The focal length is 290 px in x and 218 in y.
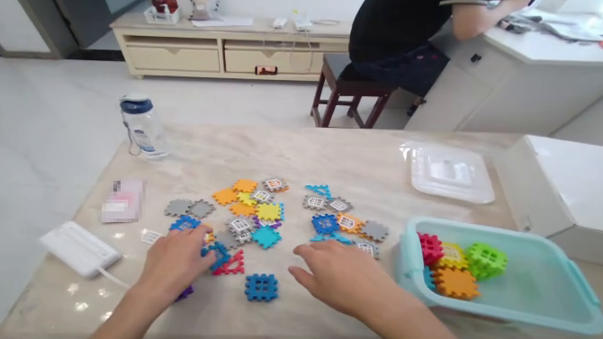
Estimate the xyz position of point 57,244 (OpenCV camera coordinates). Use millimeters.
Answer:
(-445, 183, 466)

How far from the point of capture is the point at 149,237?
53.6 cm

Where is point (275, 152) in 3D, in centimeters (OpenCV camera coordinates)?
(-7.6, -6.2, 78.0)

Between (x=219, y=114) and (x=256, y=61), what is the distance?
51.6cm

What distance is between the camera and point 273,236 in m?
0.58

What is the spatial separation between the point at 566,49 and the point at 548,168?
1.918 ft

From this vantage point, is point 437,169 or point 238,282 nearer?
point 238,282

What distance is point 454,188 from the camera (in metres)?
0.77

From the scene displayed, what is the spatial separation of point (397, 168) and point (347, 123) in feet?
3.44

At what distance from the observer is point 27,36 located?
5.616 ft

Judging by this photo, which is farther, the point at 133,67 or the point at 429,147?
the point at 133,67

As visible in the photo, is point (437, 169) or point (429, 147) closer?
point (437, 169)

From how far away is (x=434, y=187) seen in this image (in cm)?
76.5

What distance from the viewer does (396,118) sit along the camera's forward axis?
1889 mm

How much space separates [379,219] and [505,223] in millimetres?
295

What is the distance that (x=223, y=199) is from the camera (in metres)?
0.64

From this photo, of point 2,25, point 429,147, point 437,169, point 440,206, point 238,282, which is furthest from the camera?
point 2,25

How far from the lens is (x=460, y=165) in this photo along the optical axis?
844mm

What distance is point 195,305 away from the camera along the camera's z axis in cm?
46.6

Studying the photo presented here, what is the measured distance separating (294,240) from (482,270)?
1.081ft

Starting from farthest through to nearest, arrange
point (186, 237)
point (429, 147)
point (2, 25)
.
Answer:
1. point (2, 25)
2. point (429, 147)
3. point (186, 237)

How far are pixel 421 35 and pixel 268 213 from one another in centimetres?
95.1

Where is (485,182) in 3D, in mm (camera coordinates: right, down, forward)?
(464, 45, 804)
